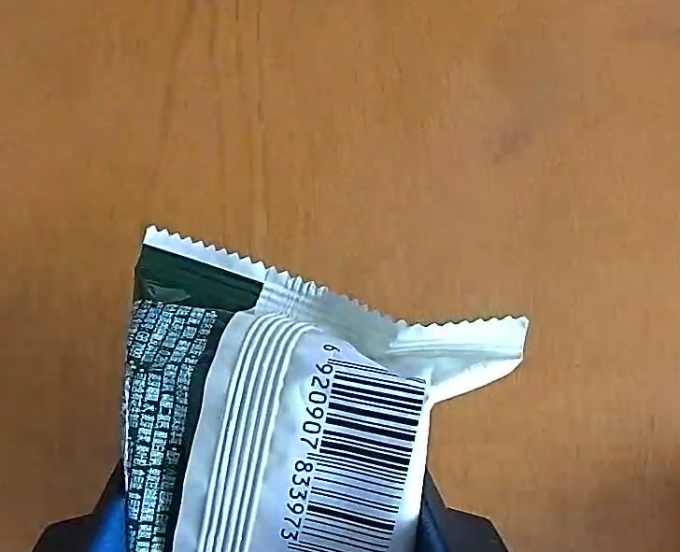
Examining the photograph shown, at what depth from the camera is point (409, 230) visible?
0.156m

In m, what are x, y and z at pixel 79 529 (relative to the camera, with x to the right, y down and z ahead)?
(-0.043, 0.042, 0.082)

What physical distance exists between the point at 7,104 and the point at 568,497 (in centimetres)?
23.1

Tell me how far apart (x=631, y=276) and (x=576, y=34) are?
0.082 m

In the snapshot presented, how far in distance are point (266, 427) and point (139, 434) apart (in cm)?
2.4

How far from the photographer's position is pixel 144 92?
178 millimetres

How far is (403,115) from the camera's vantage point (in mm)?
165

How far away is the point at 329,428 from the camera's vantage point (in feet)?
0.302

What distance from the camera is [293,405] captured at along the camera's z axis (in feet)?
0.306

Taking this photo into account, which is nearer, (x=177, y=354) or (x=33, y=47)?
(x=177, y=354)

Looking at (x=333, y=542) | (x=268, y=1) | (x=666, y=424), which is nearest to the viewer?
(x=333, y=542)

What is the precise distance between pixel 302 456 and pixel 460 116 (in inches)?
4.46

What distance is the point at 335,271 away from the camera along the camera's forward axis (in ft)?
0.509

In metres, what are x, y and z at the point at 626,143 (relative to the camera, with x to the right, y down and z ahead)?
(0.087, -0.041, 0.156)

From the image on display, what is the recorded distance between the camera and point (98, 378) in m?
0.155

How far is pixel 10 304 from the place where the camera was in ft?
0.541

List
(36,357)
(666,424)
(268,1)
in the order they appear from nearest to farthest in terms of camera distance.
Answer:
(666,424) → (36,357) → (268,1)

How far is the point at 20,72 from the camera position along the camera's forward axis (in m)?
0.191

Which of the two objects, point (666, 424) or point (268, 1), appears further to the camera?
point (268, 1)

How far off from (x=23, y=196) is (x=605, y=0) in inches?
8.41

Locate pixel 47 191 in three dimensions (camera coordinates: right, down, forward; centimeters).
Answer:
(-9.7, -3.1, 17.4)

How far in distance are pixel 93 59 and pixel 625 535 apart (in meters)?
0.230
